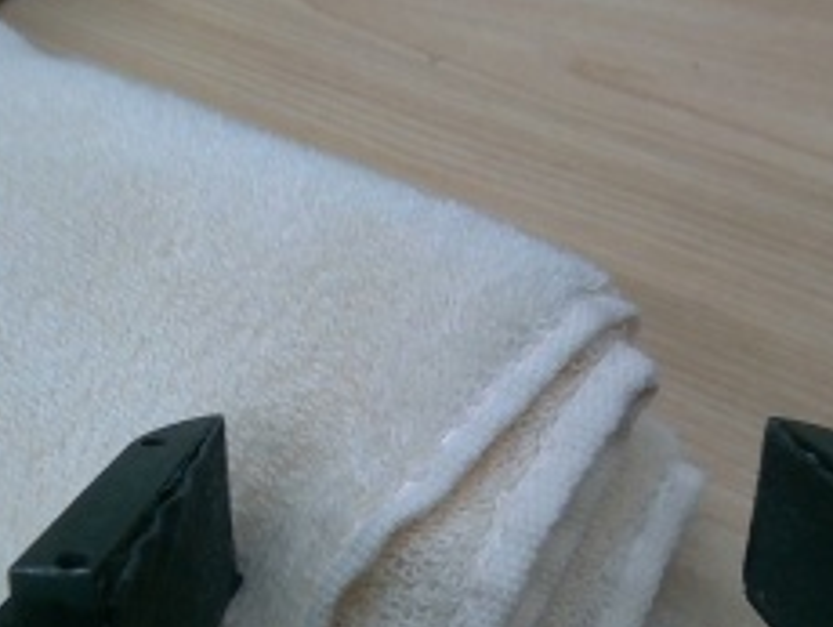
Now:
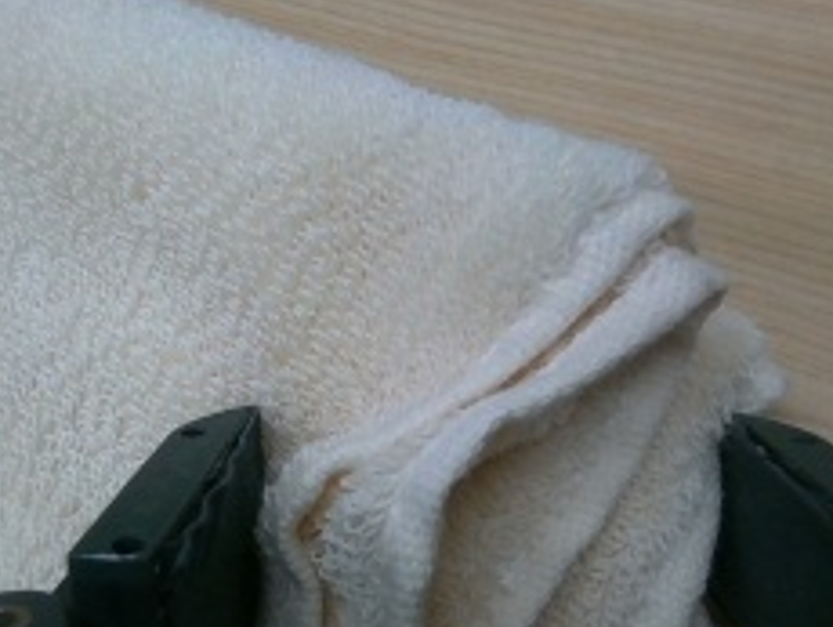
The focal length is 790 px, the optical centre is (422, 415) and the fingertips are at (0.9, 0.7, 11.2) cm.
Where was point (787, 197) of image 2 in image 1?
[704, 327]
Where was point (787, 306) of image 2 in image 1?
[697, 420]
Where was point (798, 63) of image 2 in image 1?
[719, 213]
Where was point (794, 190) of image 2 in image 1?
[710, 321]
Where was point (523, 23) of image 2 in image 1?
[493, 151]
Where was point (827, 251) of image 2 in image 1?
[733, 376]
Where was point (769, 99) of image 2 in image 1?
[694, 241]
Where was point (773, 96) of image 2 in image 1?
[697, 239]
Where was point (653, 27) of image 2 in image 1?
[603, 167]
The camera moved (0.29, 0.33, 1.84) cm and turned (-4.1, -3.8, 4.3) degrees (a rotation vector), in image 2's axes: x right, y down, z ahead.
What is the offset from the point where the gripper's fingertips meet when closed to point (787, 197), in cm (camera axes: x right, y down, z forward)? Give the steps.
In image 1: (704, 327)
Lens distortion: small
Without the rotation = (704, 327) rotated by (4.1, 3.8, -4.3) degrees = (758, 242)
Disparity in y = 242 - 197 = 45 px
Pixels from centre = 242 - 415 = -173 px
Depth = (focal length * move down - pixels from centre * move ahead) / disparity = (790 * 0.33 - (-173) * 1.84) / 45 = (260.7 - (-318.32)) / 45 = 579.02 / 45 = 12.9 cm
Right of the camera = (x - centre x) * depth / focal length = (787 - 422) * 12.9 / 790 = 6.0 cm
Down from the camera = (y - centre y) * depth / focal length = (197 - 415) * 12.9 / 790 = -3.6 cm
Offset = (right, down, depth) - fingertips = (6.0, -3.6, 12.9) - (0.9, 0.7, 11.2) = (5.1, -4.3, 1.7) cm
Between the fingers? no
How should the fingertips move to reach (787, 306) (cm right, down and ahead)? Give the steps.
In image 1: (697, 420)
Lens distortion: small
Without the rotation = (697, 420) rotated by (4.1, 3.8, -4.3) degrees = (756, 340)
Disparity in y = 340 - 306 = 34 px
Pixels from centre = 340 - 415 = -75 px
Depth = (focal length * move down - pixels from centre * move ahead) / disparity = (790 * 0.33 - (-75) * 1.84) / 34 = (260.7 - (-138)) / 34 = 398.7 / 34 = 11.7 cm
Right of the camera = (x - centre x) * depth / focal length = (787 - 422) * 11.7 / 790 = 5.4 cm
Down from the camera = (y - centre y) * depth / focal length = (306 - 415) * 11.7 / 790 = -1.6 cm
Offset = (right, down, depth) - fingertips = (5.4, -1.6, 11.7) - (0.9, 0.7, 11.2) = (4.5, -2.3, 0.5) cm
Between the fingers? no
